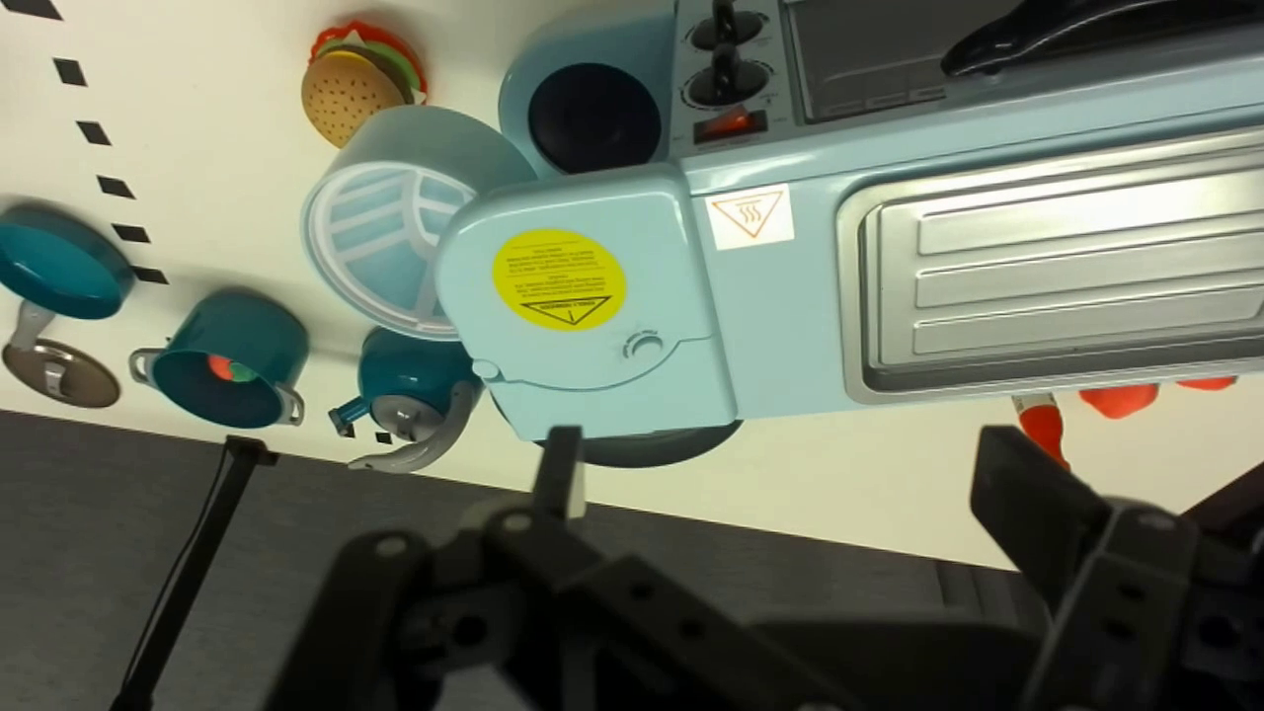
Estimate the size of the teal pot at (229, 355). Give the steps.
Actual span ≈ 13.4 cm
Edge pixels: (218, 423), (237, 288)
Span in the image = √((237 − 218)² + (423 − 288)²) = 136 px
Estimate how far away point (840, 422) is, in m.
0.76
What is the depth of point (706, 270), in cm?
33.8
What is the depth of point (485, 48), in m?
0.48
